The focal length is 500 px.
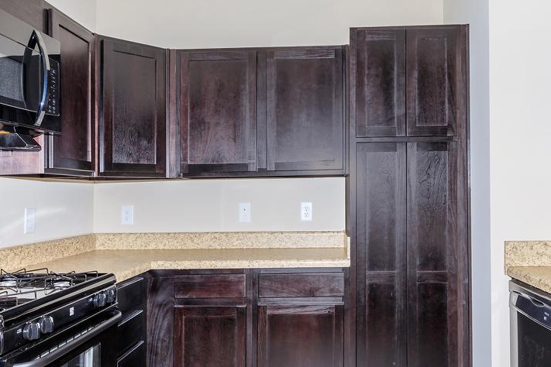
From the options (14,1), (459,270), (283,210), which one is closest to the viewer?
(14,1)

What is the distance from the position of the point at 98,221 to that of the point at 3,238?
90 centimetres

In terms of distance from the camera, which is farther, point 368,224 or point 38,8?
point 368,224

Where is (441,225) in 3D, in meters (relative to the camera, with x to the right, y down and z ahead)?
(0.85, 0.22, 2.52)

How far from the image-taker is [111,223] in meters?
3.21

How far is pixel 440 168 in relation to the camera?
2.53m

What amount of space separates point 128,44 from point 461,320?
2210 millimetres

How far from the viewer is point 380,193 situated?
2557 millimetres

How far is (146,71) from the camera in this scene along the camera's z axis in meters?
2.74

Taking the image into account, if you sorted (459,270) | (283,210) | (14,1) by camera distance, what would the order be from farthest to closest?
1. (283,210)
2. (459,270)
3. (14,1)

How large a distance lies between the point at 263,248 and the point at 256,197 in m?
0.32

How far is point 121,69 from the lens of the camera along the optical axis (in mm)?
2612

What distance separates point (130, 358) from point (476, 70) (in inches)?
84.0

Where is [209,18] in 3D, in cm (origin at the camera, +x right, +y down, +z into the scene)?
(-42, -106, 327)

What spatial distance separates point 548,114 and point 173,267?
1917 millimetres

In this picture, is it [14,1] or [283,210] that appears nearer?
[14,1]

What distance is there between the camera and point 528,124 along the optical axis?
2195mm

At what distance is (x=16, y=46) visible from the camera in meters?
1.70

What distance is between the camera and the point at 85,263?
2508 mm

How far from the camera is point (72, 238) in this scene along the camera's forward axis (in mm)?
2854

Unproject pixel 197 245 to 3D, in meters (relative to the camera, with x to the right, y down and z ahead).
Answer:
(-0.48, 0.39, 3.12)

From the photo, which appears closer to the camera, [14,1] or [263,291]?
[14,1]

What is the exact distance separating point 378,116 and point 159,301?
147cm
